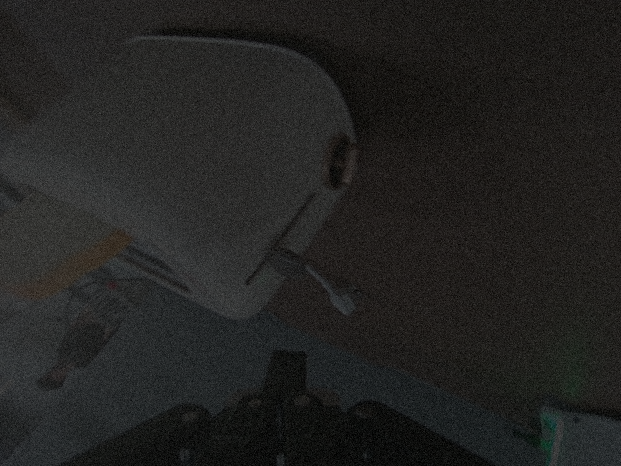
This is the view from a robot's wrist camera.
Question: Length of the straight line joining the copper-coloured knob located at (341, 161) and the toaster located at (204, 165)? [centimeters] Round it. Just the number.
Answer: 10

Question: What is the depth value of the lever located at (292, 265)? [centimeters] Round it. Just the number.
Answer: 21

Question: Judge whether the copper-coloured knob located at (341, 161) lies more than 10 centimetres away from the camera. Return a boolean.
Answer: True

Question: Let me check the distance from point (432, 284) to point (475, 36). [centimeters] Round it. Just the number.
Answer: 27

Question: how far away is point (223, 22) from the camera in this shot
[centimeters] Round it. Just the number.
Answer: 27

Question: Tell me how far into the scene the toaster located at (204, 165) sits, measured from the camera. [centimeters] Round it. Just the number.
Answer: 19

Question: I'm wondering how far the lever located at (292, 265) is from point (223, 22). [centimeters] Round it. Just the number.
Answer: 19

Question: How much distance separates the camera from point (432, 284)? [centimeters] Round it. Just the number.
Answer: 41

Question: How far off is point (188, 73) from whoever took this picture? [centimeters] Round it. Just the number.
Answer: 24

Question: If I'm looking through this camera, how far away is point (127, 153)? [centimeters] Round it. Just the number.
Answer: 20

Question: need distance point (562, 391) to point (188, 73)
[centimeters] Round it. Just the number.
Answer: 53

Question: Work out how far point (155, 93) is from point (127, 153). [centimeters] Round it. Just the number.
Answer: 6

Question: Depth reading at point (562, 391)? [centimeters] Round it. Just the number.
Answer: 45

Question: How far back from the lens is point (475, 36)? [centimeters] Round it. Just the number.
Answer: 19

